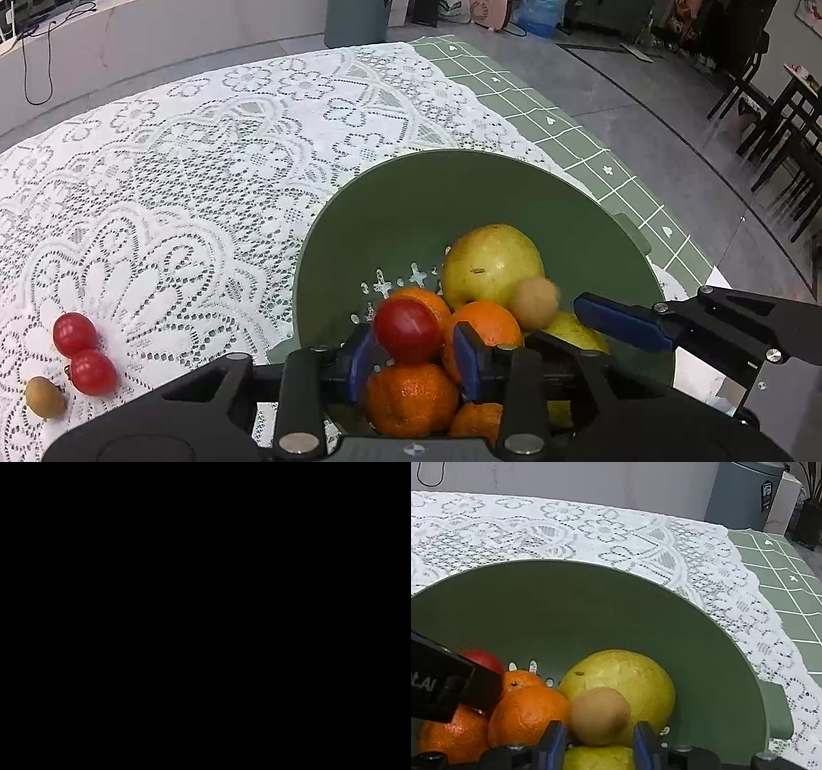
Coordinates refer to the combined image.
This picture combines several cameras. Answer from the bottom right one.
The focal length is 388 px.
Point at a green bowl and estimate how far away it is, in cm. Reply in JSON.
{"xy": [554, 568], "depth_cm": 23.8}
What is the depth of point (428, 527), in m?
0.428
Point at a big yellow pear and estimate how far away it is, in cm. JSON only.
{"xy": [632, 684], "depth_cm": 20.2}
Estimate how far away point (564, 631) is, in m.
0.255
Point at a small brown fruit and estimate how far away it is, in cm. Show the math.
Position in the image: (601, 715)
Endpoints: (569, 718), (631, 715)
Size in the image = √((631 − 569)² + (718 − 715)²) = 62 px
Real size ≈ 2.9 cm
Depth = focal length × real size ÷ size in the image = 388 × 2.9 ÷ 62 = 18.1 cm
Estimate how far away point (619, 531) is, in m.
0.477
